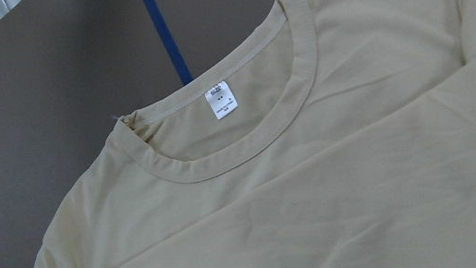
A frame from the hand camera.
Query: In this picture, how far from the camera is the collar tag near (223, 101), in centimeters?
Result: I'd say 34.3 cm.
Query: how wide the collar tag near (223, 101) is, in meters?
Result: Somewhere near 0.021 m.
